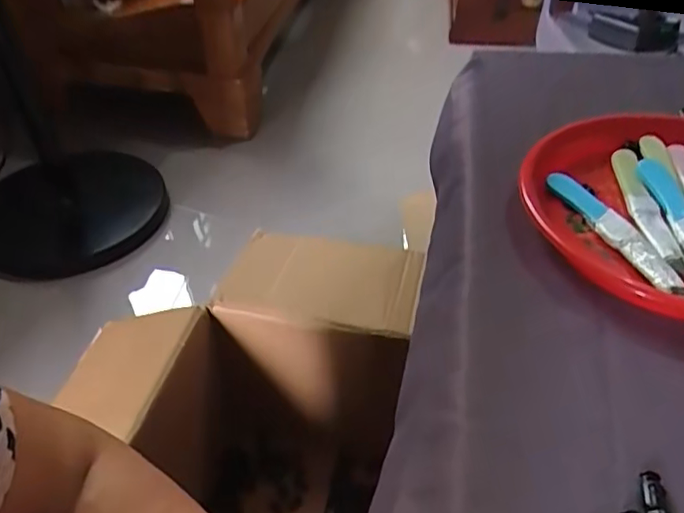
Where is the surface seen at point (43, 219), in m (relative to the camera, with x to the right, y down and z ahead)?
(-0.655, -0.082, 1.267)

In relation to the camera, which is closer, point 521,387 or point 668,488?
point 668,488

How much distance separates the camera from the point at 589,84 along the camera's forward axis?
71.8 cm

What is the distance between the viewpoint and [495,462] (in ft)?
1.06

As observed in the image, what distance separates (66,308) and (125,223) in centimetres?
23.0

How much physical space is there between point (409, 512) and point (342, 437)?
0.50 m

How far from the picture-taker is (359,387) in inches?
30.05

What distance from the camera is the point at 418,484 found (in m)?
0.34

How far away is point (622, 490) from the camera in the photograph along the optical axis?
30.7 cm

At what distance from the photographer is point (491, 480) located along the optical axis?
0.32 m

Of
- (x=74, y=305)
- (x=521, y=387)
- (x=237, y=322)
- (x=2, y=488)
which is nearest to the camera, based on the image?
(x=2, y=488)

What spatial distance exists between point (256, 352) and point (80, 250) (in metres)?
0.74

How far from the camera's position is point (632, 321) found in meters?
0.40

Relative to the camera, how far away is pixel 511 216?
0.50m

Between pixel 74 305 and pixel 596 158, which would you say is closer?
pixel 596 158

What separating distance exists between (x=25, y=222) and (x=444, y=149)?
103.1 centimetres

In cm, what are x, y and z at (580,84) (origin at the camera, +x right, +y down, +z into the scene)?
(29.0, -21.0, 71.0)

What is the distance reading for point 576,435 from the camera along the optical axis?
330 millimetres

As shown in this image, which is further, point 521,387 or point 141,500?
point 521,387

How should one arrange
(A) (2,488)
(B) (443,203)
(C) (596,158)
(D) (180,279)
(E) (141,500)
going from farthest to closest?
(D) (180,279), (B) (443,203), (C) (596,158), (E) (141,500), (A) (2,488)

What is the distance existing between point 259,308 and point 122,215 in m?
0.69

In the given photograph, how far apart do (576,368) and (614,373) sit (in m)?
0.02

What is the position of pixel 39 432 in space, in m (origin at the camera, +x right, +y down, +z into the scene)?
(-0.148, 0.086, 0.282)
